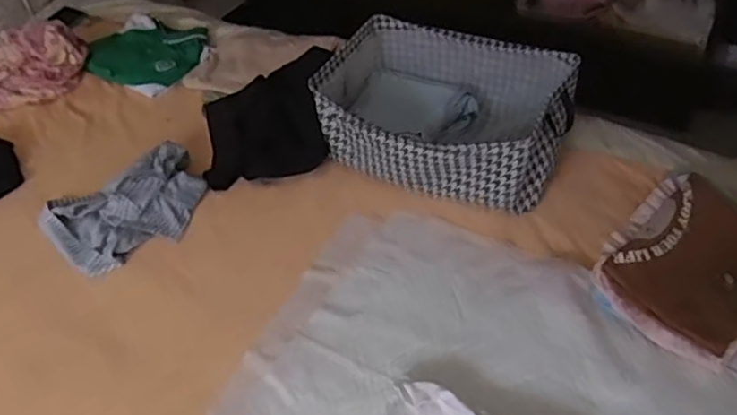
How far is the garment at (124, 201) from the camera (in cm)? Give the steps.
Edges: (58, 250), (200, 177)
Actual size ~ 31.7 cm
Size in the image = sqrt((200 - 58)**2 + (250 - 177)**2) = 160 px
Focal length ~ 640 px
Depth = focal length * actual size / size in the image = 640 * 31.7 / 160 = 126.8 cm
